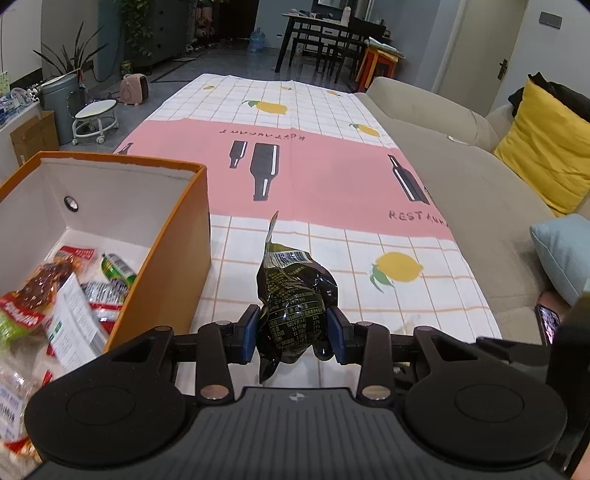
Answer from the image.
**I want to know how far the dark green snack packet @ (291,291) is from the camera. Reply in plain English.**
The camera is separated from the dark green snack packet @ (291,291) by 13.9 cm.

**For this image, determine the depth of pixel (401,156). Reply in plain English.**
From the look of it, pixel (401,156) is 53.8 cm from the camera.

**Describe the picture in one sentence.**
A black gripper holds a dark, shiny packet over a table with a pink and white checked cloth, beside an orange box of snacks and a beige sofa.

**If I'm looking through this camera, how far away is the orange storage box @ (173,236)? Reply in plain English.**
The orange storage box @ (173,236) has a depth from the camera of 15.4 cm.

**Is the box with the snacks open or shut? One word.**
Open

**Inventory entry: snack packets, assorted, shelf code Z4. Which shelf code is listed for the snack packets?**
The snack packets are listed under shelf code Z4.

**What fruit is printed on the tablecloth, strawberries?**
No, yellow lemons.

